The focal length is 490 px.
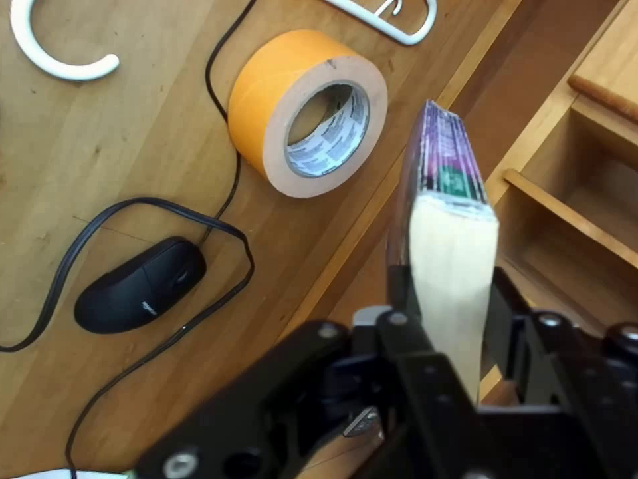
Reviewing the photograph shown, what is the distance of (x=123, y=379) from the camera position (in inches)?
19.20

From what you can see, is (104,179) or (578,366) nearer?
(578,366)

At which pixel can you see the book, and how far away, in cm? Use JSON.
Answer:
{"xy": [453, 246], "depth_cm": 16.2}

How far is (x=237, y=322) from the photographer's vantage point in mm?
540

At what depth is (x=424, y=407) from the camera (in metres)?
0.085

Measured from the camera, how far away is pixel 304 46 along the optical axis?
34.0 cm

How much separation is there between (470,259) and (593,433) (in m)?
0.090

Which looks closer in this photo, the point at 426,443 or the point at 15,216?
the point at 426,443

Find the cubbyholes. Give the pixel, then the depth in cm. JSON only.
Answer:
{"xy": [619, 249], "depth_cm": 31.6}

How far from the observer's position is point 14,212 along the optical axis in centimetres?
32.1

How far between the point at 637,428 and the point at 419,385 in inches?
1.44

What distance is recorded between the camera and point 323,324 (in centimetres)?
12.1

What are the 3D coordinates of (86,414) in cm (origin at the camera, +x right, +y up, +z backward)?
(-22.2, -16.9, -48.8)

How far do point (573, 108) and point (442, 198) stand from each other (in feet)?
0.725

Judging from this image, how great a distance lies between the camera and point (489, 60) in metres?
0.488

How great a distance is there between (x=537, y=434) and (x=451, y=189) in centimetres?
10.3

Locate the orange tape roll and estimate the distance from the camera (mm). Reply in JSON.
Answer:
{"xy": [280, 93], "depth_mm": 325}

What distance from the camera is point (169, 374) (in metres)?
0.525

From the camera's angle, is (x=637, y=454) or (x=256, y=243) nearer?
(x=637, y=454)

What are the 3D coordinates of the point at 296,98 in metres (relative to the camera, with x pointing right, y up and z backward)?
(-0.015, 0.095, -0.332)
